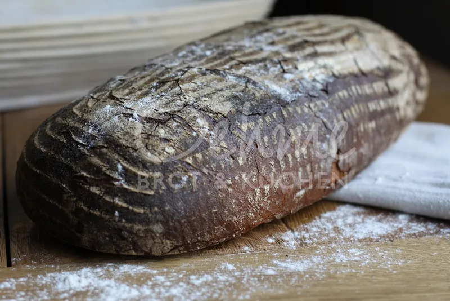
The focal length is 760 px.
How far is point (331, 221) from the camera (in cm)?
47.7
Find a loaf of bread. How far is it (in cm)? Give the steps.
Location: (221, 133)
Opposite edges: (22, 204), (421, 63)
Size in the image = sqrt((421 - 22)^2 + (204 - 63)^2) = 423 px
True size: about 25.0 cm
Depth = focal length * true size / size in the image = 760 * 25.0 / 423 = 44.9 cm
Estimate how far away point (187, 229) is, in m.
0.42
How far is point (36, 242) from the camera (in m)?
0.45
